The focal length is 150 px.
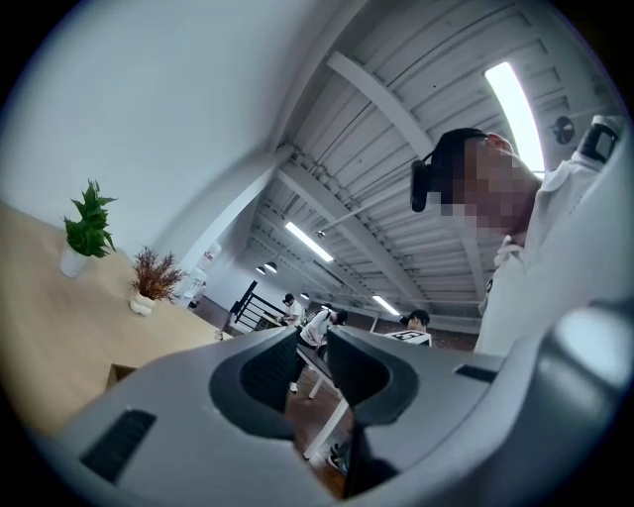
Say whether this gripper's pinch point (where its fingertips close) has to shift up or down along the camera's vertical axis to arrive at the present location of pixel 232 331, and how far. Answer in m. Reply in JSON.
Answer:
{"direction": "down", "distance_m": 1.636}

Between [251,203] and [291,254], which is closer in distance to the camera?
[251,203]

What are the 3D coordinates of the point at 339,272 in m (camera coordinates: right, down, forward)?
(0.724, 0.575, 4.399)

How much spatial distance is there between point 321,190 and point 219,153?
1520 mm

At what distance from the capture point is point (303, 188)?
81.45 inches

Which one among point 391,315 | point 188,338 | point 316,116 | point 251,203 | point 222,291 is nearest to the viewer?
point 188,338

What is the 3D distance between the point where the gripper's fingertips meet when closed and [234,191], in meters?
1.758

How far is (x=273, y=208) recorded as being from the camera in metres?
3.617

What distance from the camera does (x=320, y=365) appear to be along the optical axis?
1299mm

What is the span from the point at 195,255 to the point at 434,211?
9.728 feet

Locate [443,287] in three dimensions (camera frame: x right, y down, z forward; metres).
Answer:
(2.907, 0.775, 2.745)

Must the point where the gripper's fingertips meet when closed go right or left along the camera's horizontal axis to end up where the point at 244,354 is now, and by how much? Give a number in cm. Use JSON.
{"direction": "left", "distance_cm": 4.7}

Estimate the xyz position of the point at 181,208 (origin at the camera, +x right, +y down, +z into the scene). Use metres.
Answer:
(-1.173, -0.399, 1.036)

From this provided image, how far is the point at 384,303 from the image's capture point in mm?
3557

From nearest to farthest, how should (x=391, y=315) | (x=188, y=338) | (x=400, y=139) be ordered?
1. (x=188, y=338)
2. (x=400, y=139)
3. (x=391, y=315)

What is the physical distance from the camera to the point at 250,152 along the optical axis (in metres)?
1.421

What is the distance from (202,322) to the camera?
73.8cm

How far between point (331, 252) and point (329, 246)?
26.7 cm

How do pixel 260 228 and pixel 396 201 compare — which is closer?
pixel 396 201

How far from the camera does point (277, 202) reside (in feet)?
10.895

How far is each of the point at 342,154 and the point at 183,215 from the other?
6.288 ft

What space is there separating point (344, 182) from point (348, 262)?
2461 millimetres

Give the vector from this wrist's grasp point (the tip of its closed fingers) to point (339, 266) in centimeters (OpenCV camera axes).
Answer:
(71.9, 34.6, 431.5)

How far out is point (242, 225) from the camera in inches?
136.80

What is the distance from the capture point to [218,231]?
161.2 cm

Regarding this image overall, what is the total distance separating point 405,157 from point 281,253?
13.142ft

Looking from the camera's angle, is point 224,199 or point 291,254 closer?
point 224,199
